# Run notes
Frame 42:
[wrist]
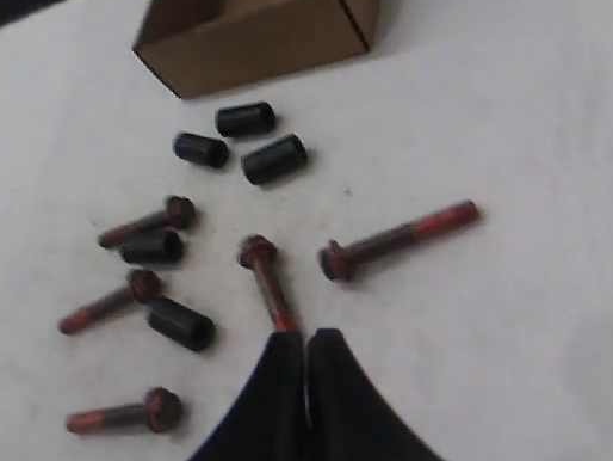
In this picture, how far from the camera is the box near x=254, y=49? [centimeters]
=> 36.0
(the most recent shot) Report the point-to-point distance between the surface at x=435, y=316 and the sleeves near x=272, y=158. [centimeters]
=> 12.9
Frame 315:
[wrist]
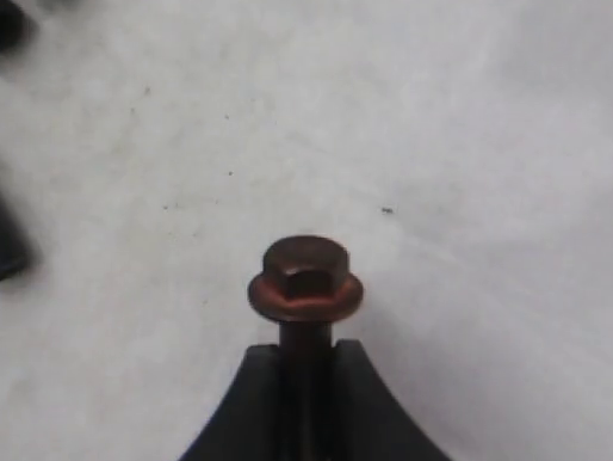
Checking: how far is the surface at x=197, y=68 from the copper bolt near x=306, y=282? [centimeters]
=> 8.1
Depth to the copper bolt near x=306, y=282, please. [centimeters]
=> 9.4
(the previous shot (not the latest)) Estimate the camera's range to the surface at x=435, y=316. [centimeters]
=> 25.3
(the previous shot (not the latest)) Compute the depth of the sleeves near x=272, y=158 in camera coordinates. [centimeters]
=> 32.5
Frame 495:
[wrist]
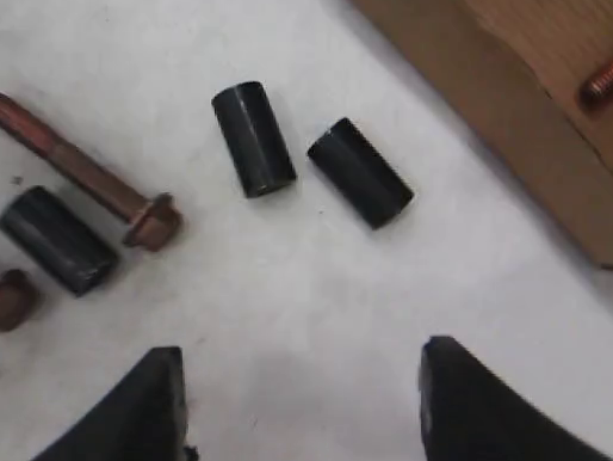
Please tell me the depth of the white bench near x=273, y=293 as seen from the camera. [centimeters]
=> 20.4
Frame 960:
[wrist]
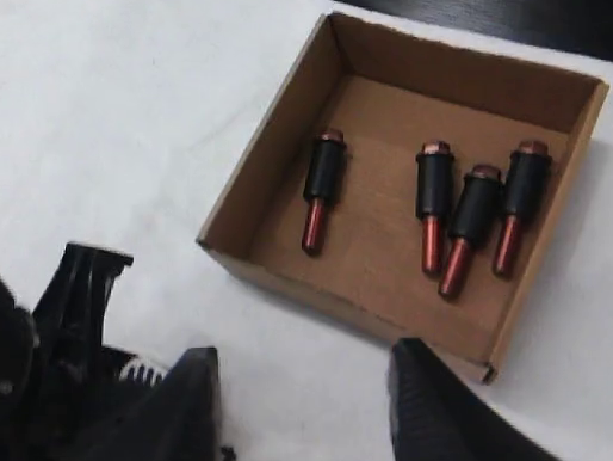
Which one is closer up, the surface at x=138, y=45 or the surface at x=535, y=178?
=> surface at x=535, y=178
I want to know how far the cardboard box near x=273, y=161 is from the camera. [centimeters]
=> 32.5
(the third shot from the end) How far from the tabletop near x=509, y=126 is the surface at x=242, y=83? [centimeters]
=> 7.0
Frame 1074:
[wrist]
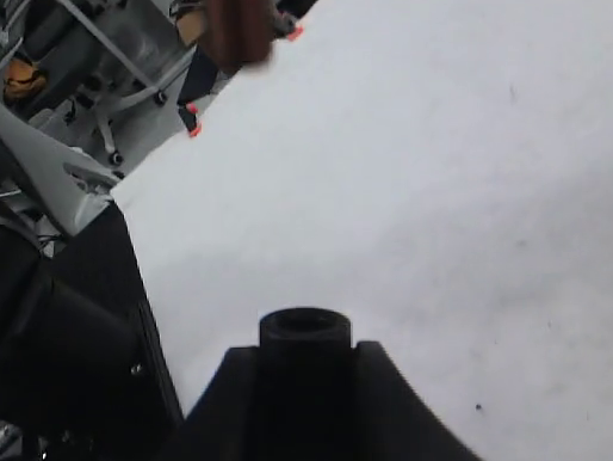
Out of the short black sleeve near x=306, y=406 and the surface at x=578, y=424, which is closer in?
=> short black sleeve near x=306, y=406
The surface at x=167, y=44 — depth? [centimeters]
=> 286.5
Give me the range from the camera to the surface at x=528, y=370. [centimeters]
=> 29.1
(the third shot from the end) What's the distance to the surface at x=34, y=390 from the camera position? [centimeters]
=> 20.2
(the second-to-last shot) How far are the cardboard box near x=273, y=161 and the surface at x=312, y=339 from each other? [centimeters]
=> 9.9
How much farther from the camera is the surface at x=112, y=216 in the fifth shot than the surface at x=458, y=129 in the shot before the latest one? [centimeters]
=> 28.0
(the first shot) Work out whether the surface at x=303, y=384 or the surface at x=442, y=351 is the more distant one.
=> surface at x=442, y=351
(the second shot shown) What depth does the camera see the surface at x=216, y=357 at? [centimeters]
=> 16.6
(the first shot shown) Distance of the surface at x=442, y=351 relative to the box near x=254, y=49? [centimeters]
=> 21.8
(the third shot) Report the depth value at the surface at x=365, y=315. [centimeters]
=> 20.3
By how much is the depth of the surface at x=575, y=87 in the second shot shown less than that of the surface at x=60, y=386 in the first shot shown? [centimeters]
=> 18.6
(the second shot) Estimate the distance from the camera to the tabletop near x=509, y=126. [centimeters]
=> 15.0
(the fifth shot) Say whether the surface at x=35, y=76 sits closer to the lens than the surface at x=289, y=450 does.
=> no
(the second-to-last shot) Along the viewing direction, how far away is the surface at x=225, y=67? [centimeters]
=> 38.2
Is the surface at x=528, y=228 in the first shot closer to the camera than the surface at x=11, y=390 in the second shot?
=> no
